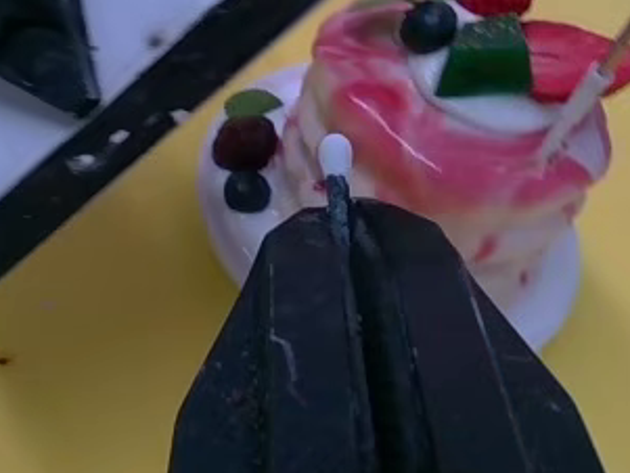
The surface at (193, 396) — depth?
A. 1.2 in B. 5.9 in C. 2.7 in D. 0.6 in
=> C
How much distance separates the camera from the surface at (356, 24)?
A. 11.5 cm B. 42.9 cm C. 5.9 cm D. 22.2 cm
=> D
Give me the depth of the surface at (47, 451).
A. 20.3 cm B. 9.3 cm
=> A
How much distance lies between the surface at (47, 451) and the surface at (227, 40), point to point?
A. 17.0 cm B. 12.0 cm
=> B
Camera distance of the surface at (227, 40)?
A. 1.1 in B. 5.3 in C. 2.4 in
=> B
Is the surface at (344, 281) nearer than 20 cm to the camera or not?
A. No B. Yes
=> B
